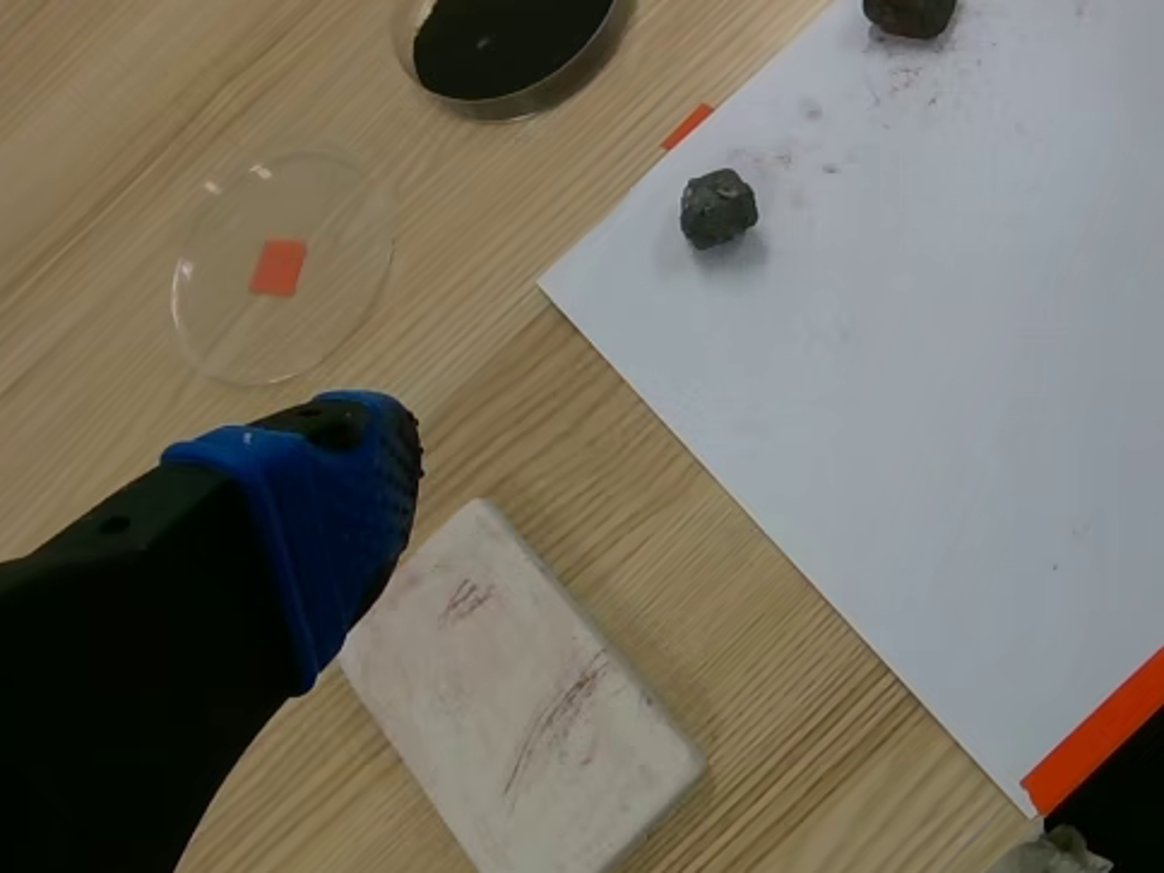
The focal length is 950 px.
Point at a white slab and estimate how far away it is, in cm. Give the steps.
Position in the image: (544, 753)
Edge pixels: (424, 788), (599, 638)
Span in pixels = √((599 - 424)² + (788 - 638)²) = 230 px
True span ≈ 6.2 cm
Depth = focal length × true span / span in pixels = 950 × 6.2 / 230 = 25.6 cm
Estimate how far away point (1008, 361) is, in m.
0.256
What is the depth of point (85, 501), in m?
0.328
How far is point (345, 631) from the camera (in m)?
0.101
